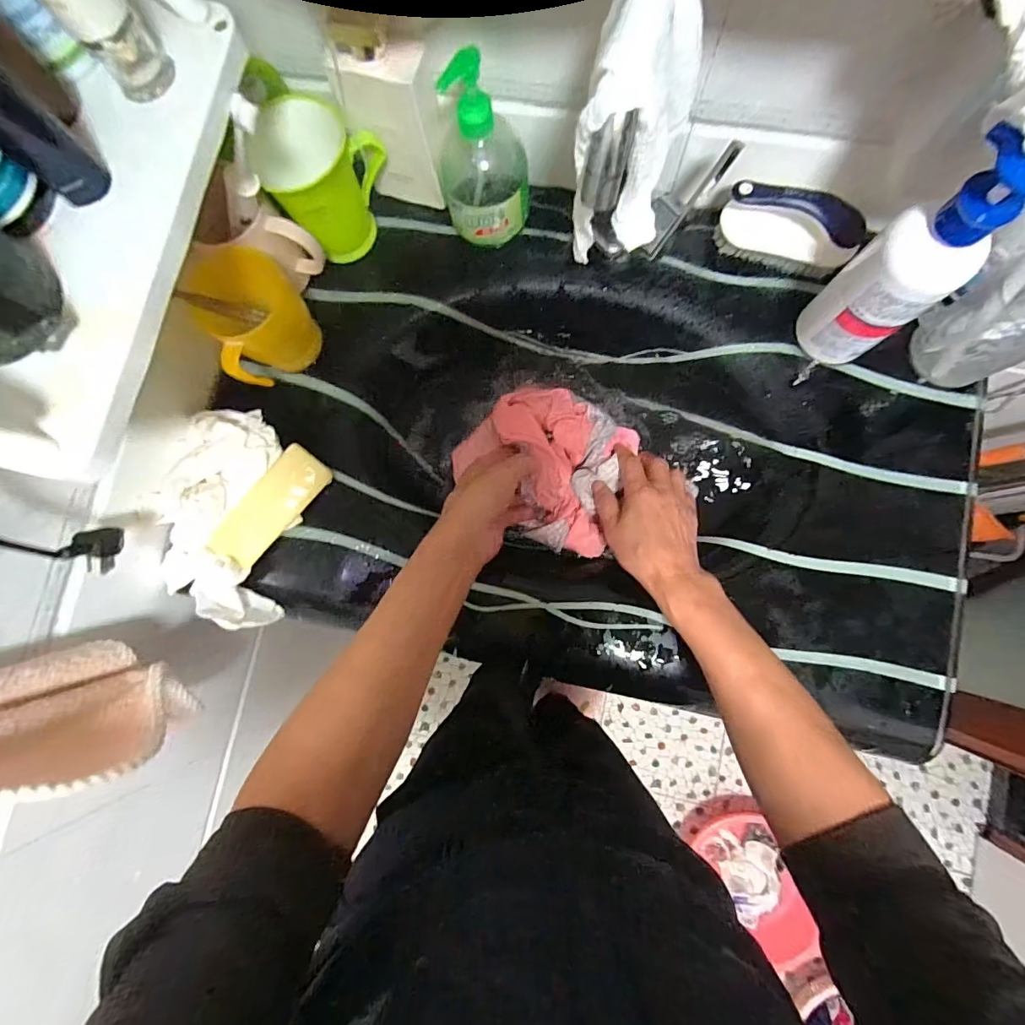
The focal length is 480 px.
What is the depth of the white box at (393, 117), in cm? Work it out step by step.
Edges: (398, 41), (416, 204)
Physical size parallel to the image plane ≈ 16.1 cm
Size in the image = √((416 − 398)² + (204 − 41)²) = 164 px
Distance = focal length × physical size / size in the image = 480 × 16.1 / 164 = 47.1 cm
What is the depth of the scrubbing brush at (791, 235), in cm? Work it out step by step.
Edges: (720, 209), (863, 247)
Physical size parallel to the image plane ≈ 14.7 cm
Size in the image = √((863 − 720)² + (247 − 209)²) = 148 px
Distance = focal length × physical size / size in the image = 480 × 14.7 / 148 = 47.7 cm
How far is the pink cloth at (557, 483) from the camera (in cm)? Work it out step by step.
Edges: (451, 453), (605, 549)
Physical size parallel to the image plane ≈ 19.5 cm
Size in the image = √((605 − 451)² + (549 − 453)²) = 181 px
Distance = focal length × physical size / size in the image = 480 × 19.5 / 181 = 51.7 cm
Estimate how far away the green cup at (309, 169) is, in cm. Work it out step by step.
Edges: (259, 111), (376, 238)
Physical size parallel to the image plane ≈ 17.7 cm
Size in the image = √((376 − 259)² + (238 − 111)²) = 173 px
Distance = focal length × physical size / size in the image = 480 × 17.7 / 173 = 49.1 cm
